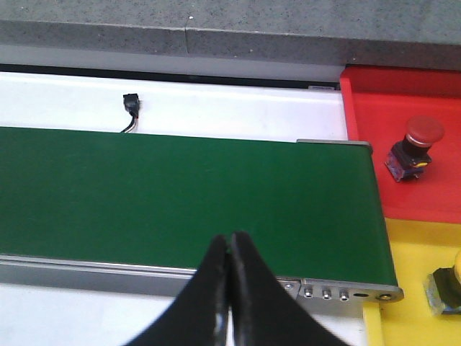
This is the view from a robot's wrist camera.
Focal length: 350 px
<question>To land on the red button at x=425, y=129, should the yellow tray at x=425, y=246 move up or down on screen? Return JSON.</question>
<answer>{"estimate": "up"}</answer>
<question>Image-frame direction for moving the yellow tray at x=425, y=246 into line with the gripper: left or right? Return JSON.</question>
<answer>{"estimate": "left"}</answer>
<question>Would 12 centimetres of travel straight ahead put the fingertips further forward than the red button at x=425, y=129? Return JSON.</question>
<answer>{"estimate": false}</answer>
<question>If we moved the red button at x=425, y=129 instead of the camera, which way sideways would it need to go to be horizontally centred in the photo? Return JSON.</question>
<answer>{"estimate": "left"}</answer>
